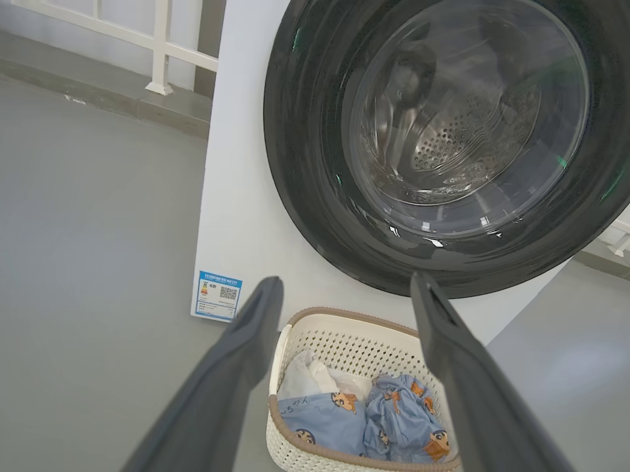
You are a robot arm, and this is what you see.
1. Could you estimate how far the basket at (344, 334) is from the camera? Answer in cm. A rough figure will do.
approximately 56 cm
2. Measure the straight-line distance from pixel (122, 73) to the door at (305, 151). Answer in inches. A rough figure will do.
approximately 48 in
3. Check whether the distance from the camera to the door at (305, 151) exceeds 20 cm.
yep
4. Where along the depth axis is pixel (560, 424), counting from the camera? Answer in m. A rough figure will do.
approximately 0.63 m
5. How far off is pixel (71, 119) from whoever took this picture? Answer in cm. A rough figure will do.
approximately 104 cm
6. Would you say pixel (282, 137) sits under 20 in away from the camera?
yep
